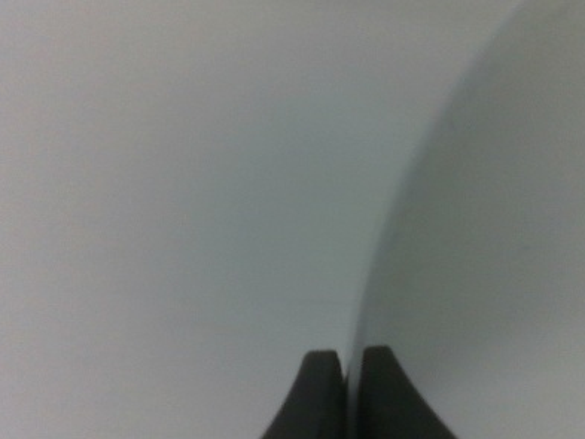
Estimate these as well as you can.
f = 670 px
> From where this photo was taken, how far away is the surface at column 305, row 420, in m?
0.092 meters.
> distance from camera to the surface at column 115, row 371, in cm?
20.0 centimeters.
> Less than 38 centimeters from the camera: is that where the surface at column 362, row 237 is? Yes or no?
Yes.
